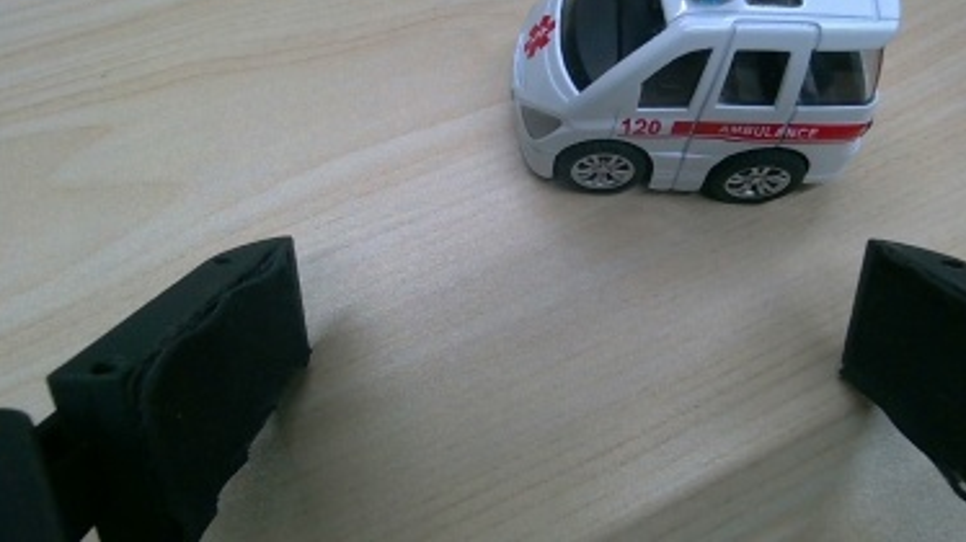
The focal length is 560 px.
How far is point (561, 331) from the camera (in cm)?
9.9
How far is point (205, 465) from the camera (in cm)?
6.3
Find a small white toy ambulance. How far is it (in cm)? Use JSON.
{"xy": [709, 65], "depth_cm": 8.3}
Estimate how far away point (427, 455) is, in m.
0.09
